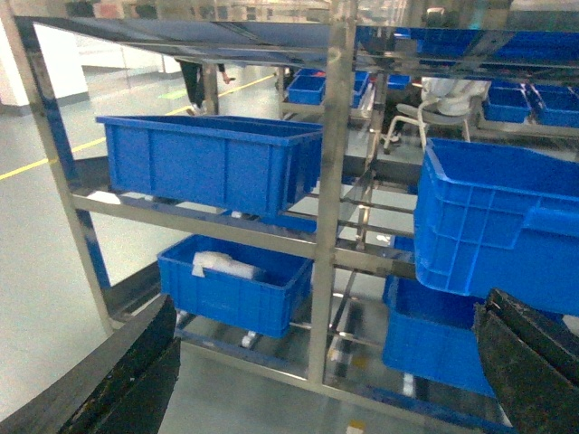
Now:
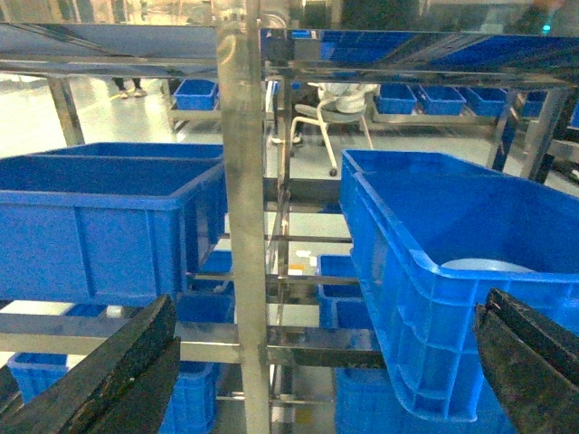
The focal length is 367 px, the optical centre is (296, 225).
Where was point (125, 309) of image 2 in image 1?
[243, 215]
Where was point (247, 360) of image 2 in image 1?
[320, 257]
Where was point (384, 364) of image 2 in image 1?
hidden
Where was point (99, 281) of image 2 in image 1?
[231, 192]
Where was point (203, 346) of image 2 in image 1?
[291, 242]
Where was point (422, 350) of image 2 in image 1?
[435, 239]
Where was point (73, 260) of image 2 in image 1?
[217, 176]
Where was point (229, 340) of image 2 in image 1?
[308, 240]
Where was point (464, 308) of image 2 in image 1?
[463, 207]
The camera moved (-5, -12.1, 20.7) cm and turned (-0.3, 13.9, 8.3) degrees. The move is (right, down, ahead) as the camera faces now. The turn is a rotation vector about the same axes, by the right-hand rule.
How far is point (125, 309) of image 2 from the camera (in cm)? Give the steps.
In image 1: (243, 215)
Lens distortion: small
Corrected for the turn = (243, 215) rotated by (0.3, -13.9, -8.3) degrees = (146, 227)
Disparity in y = 227 − 309 = -82 px
Pixels from centre = 227 − 225 = 2 px
Depth = (focal length × move down − pixels from centre × move ahead) ÷ disparity = (367 × (-12.1) − 2 × 20.7) ÷ (-82) = (-4440.7 − 41.4) ÷ (-82) = -4482.1 ÷ (-82) = 54.7 cm
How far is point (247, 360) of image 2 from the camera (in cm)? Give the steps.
In image 1: (320, 257)
Lens distortion: small
Corrected for the turn = (320, 257) rotated by (0.3, -13.9, -8.3) degrees = (235, 258)
Disparity in y = 258 − 360 = -102 px
Pixels from centre = 258 − 225 = 33 px
Depth = (focal length × move down − pixels from centre × move ahead) ÷ disparity = (367 × (-12.1) − 33 × 20.7) ÷ (-102) = (-4440.7 − 683.1) ÷ (-102) = -5123.8 ÷ (-102) = 50.2 cm
